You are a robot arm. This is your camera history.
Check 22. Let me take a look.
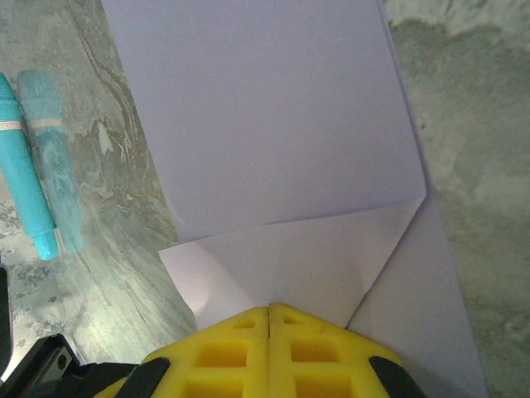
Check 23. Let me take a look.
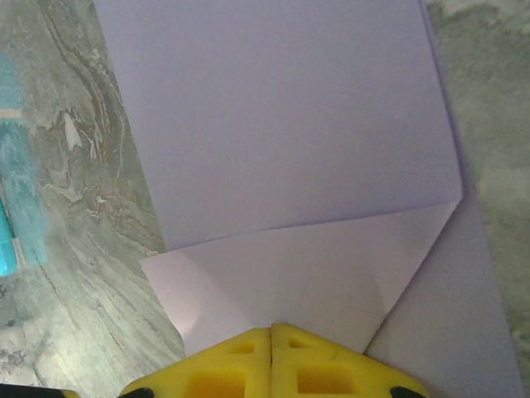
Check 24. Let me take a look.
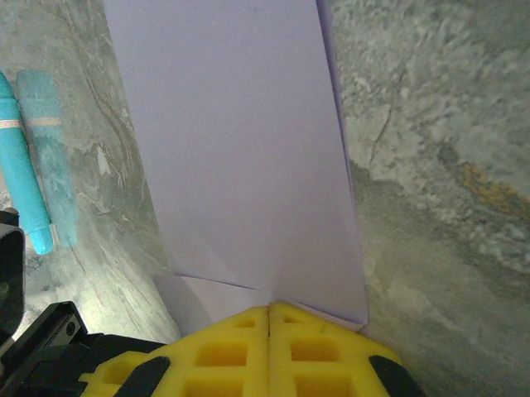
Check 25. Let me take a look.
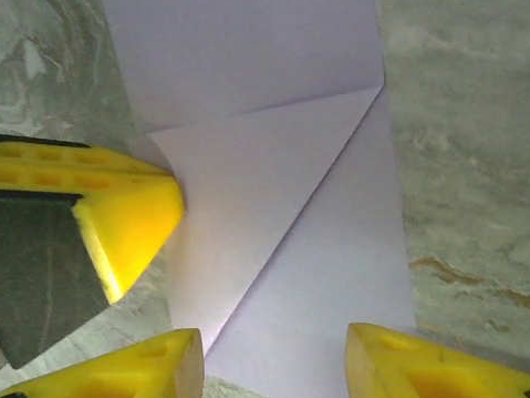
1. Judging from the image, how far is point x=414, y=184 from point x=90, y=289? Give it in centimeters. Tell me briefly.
Roughly 9.4 cm in a straight line.
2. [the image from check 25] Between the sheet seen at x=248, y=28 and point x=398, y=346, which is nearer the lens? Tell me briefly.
Point x=398, y=346 is nearer the lens.
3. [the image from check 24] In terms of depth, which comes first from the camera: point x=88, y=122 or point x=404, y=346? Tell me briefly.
Point x=404, y=346 is the nearer one.
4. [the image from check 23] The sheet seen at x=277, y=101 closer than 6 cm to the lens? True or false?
False
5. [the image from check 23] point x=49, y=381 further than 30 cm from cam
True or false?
True
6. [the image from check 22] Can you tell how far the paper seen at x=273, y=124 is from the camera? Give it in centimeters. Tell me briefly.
Roughly 7.8 cm.
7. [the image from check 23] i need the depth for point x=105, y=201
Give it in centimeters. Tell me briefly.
Looks like 16.9 cm.
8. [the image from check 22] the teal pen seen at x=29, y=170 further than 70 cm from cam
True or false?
False
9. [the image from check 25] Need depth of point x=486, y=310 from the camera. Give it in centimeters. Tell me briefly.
9.2 cm, roughly.
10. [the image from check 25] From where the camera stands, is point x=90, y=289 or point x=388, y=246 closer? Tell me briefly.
The closer one is point x=388, y=246.
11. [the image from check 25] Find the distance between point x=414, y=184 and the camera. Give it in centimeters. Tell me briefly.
Point x=414, y=184 sits about 9.5 cm away.
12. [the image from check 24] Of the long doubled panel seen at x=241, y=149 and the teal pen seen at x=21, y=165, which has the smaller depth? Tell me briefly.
The long doubled panel is closer to the camera.
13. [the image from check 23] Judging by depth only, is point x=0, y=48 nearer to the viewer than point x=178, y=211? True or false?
False
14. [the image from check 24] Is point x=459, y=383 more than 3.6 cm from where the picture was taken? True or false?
True
